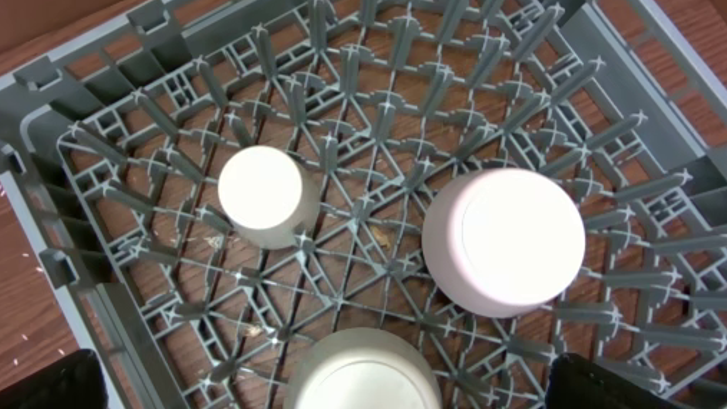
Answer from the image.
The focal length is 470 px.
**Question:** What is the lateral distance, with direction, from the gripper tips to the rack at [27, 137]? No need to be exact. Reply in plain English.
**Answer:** Looks like 0.25 m to the left.

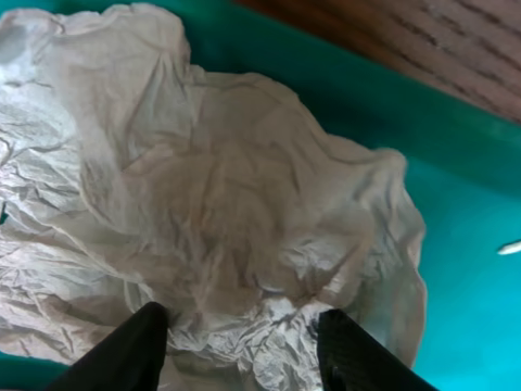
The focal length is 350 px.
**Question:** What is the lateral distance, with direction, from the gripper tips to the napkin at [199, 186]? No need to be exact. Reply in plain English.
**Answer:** Looks like 0.01 m to the left.

